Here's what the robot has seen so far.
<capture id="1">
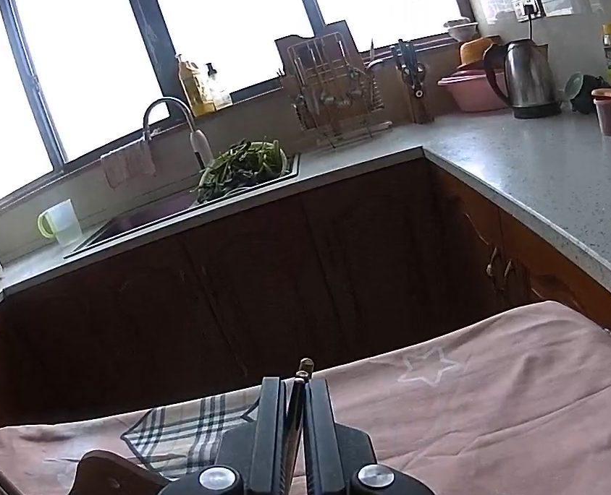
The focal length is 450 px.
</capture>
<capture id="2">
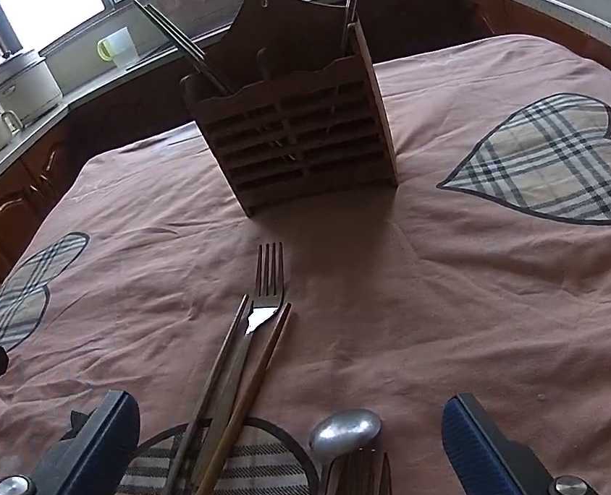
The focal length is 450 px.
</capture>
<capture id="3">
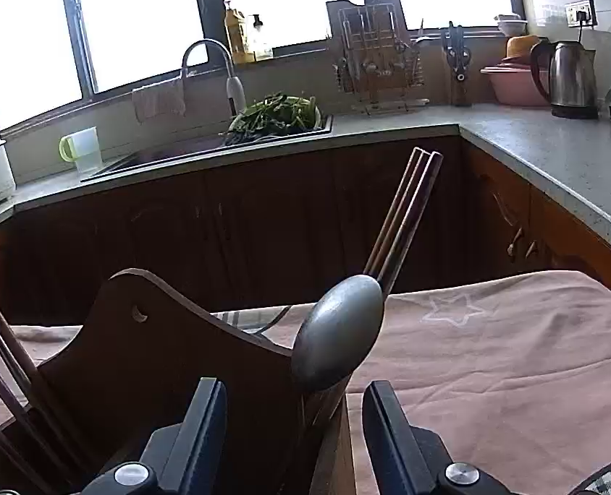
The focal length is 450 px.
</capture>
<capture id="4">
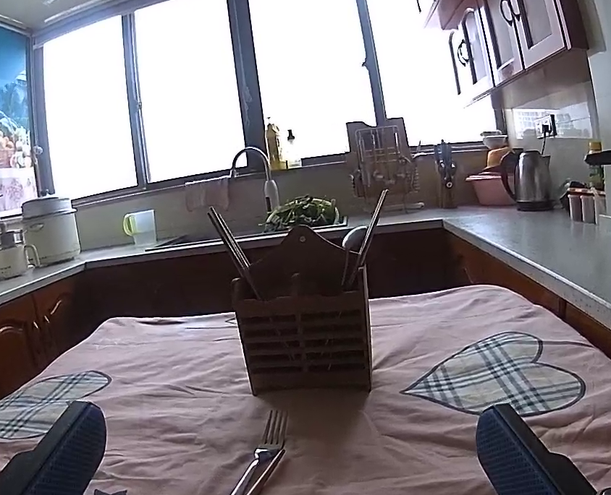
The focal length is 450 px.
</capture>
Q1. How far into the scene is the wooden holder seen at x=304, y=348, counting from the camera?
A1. Around 48.9 centimeters.

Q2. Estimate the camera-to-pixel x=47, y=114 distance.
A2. Around 239.3 centimeters.

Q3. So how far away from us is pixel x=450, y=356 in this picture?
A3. Around 52.8 centimeters.

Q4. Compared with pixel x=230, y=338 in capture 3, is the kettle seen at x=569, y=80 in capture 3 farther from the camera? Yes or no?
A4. Yes.

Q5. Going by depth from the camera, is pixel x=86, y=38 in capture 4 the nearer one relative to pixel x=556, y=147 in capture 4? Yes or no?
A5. No.

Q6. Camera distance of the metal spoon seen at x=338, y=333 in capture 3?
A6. Around 11.2 centimeters.

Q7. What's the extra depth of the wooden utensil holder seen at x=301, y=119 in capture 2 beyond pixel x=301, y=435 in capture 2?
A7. Around 13.0 centimeters.

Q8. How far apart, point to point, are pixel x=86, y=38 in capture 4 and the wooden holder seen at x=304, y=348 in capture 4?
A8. Around 267.4 centimeters.

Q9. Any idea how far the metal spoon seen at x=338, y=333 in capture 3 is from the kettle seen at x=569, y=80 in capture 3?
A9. Around 128.2 centimeters.

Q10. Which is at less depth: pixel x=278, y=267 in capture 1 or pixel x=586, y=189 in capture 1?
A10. Pixel x=586, y=189 in capture 1.

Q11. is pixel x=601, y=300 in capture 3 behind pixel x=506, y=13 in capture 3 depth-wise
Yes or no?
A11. No.

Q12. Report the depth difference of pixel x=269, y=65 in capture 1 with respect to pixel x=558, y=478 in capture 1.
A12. Around 151.1 centimeters.

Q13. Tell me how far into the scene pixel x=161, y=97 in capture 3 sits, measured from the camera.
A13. Around 164.9 centimeters.

